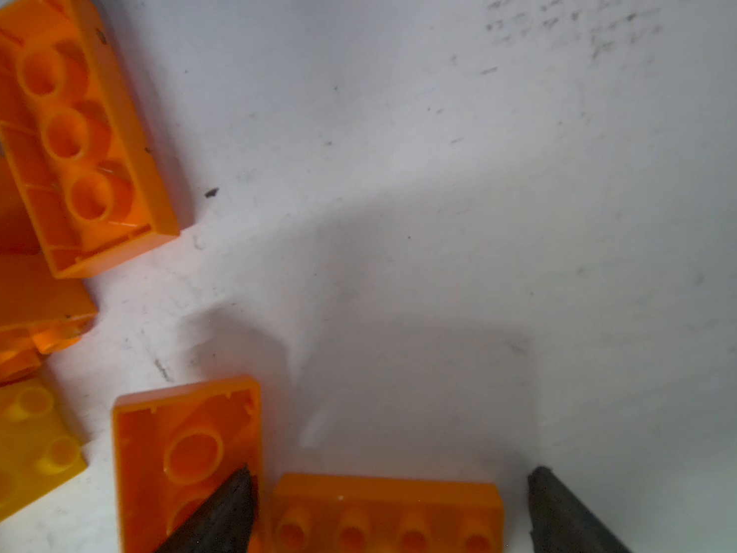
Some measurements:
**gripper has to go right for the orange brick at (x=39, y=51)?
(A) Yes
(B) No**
B

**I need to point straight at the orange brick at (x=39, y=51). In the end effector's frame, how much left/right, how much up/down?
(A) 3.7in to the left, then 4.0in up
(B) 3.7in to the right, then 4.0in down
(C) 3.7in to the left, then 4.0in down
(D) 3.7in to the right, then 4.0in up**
A

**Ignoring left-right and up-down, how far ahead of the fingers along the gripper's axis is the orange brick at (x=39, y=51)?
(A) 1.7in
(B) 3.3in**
A

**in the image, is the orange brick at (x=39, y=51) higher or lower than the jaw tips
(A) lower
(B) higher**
B

